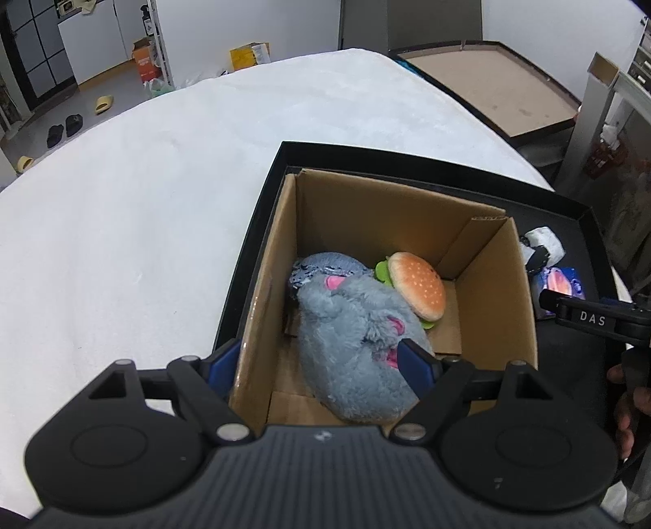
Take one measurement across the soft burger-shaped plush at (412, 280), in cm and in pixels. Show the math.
Actual size ≈ 5.7 cm
Endpoints: (388, 256), (444, 313)
Apparent size = √((444 - 388)² + (313 - 256)²) = 80 px
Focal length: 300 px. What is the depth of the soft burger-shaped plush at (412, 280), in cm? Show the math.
Distance = focal length × actual size / apparent size = 300 × 5.7 / 80 = 21.4 cm
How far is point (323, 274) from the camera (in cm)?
18.6
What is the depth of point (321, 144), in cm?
28.8
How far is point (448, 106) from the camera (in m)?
0.401
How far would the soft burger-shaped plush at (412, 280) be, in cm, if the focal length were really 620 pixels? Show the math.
Distance = focal length × actual size / apparent size = 620 × 5.7 / 80 = 44.2 cm
